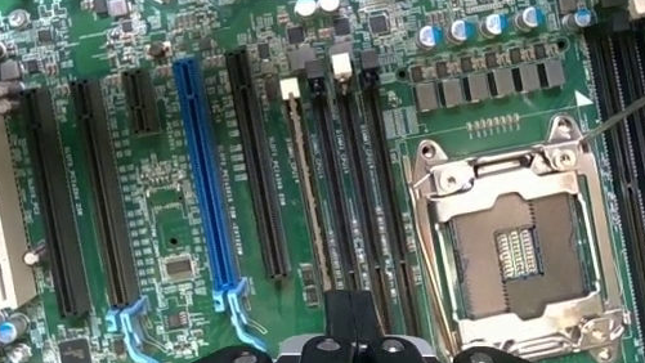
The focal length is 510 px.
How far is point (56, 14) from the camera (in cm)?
20.4
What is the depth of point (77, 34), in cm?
20.4
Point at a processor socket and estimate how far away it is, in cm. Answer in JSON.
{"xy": [518, 245], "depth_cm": 20.4}
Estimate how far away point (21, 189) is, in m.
0.20
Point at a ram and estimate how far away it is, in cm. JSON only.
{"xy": [309, 188], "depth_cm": 20.3}
